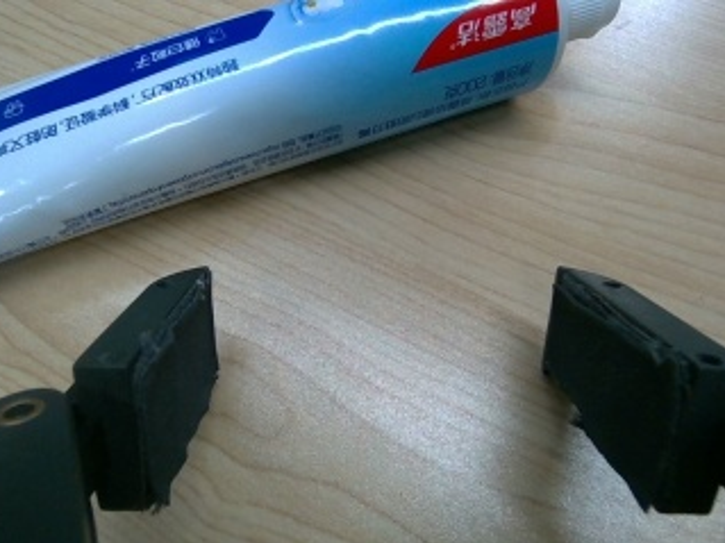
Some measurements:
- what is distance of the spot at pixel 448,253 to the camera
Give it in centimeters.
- The camera is 12.3 centimeters from the spot at pixel 448,253.
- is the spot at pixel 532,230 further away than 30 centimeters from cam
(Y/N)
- N
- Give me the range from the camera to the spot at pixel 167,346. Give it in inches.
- 2.7 inches.
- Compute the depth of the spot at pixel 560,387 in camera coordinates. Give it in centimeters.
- Roughly 10.5 centimeters.
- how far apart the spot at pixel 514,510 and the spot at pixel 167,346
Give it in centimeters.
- Close to 7.2 centimeters.
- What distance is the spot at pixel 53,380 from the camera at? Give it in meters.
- Roughly 0.103 meters.
